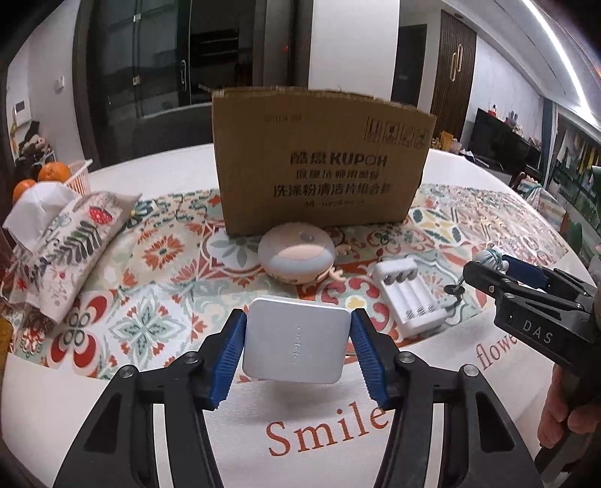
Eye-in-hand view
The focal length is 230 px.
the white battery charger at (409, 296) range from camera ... 19.0 cm
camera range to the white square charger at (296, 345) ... 10.5 cm
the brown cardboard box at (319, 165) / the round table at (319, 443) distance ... 22.5 cm
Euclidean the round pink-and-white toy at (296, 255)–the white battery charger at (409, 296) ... 10.8 cm
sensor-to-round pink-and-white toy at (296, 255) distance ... 19.0 cm
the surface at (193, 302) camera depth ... 18.4 cm
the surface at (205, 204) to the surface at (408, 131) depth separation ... 10.9 cm
